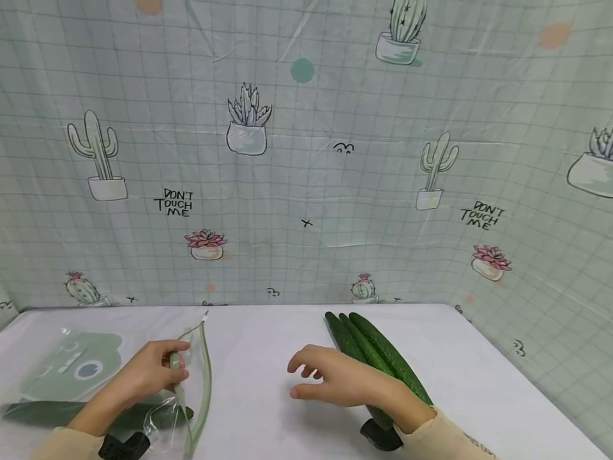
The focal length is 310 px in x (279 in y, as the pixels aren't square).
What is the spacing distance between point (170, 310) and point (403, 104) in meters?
0.644

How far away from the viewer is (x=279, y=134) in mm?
539

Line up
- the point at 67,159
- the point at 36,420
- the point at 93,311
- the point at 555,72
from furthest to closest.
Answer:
the point at 93,311
the point at 555,72
the point at 67,159
the point at 36,420

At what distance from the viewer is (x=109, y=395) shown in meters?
0.341

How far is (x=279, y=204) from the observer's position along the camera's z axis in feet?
1.993

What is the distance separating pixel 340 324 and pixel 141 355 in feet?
1.282

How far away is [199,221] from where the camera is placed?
58.1 cm

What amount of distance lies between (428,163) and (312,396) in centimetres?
48.5

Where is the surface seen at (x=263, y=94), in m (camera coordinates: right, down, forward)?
(-0.070, -0.244, 0.500)

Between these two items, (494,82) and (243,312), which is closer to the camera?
(494,82)

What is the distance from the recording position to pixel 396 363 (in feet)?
1.906

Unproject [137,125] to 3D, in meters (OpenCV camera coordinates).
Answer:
(-0.271, -0.187, 0.470)

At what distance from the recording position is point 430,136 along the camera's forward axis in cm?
59.1

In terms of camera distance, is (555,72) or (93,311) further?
(93,311)

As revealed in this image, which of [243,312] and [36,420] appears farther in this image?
[243,312]

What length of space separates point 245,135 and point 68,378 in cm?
53.9

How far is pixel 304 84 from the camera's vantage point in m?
0.504

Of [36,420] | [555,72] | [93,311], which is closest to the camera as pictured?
[36,420]

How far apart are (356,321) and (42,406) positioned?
1.867 ft

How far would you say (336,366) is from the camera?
0.422m

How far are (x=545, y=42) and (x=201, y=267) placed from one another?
72.6cm

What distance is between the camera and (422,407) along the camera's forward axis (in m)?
0.391

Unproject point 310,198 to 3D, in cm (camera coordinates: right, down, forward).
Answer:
(0.5, -6.6, 60.5)
